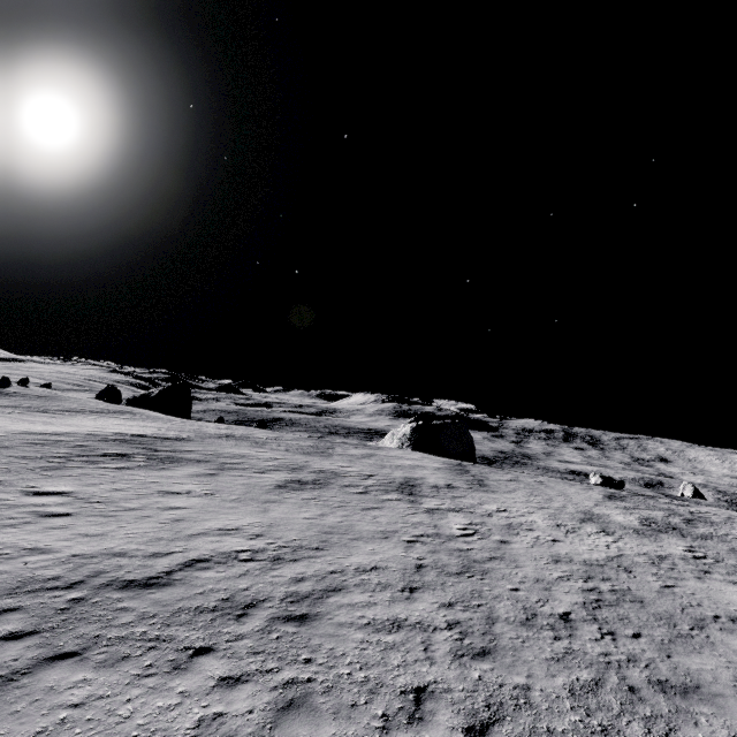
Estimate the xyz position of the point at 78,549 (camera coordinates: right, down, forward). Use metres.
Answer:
(-8.21, 5.14, 10.45)

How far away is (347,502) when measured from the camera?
1986 cm

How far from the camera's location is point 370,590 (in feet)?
33.6

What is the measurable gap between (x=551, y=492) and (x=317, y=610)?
2737 centimetres

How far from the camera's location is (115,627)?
7324mm

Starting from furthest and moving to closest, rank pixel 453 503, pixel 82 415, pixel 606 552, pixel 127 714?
pixel 82 415
pixel 453 503
pixel 606 552
pixel 127 714

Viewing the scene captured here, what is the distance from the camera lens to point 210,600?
28.6ft

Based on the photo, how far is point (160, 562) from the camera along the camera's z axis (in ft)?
33.8

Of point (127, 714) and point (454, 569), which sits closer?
point (127, 714)

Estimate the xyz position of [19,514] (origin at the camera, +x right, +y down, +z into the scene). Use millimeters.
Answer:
(-11870, 4948, 12516)

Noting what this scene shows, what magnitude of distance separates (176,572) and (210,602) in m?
1.85

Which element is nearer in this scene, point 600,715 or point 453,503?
point 600,715

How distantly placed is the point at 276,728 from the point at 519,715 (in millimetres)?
4121

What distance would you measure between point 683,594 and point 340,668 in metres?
13.0

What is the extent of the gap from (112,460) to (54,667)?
19.2 metres

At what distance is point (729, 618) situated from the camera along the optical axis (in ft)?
37.1

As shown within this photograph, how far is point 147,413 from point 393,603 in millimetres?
53449

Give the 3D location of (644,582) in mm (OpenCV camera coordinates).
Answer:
(10116, 7835, 13516)

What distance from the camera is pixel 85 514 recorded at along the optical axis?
13289mm

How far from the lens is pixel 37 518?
1231 cm

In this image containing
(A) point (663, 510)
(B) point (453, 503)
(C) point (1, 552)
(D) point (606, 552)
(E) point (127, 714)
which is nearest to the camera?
(E) point (127, 714)

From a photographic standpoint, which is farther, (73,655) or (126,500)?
(126,500)

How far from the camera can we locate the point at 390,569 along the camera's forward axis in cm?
1182
